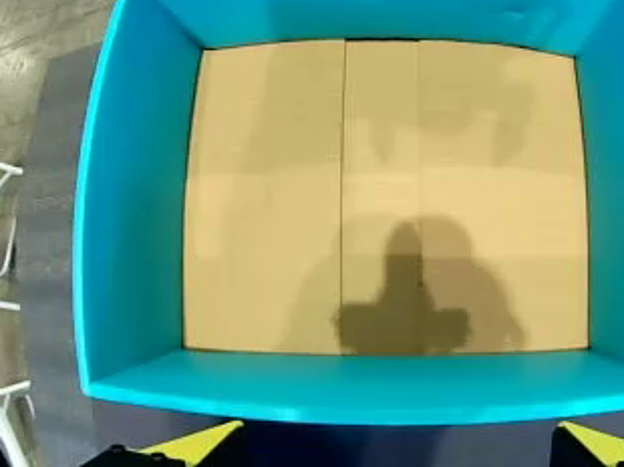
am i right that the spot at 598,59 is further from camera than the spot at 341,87 No
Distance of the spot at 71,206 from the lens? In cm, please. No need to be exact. 41 cm
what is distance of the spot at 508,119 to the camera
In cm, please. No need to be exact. 33 cm
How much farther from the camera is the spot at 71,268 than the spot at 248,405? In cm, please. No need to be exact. 20 cm
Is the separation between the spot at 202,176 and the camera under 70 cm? Yes
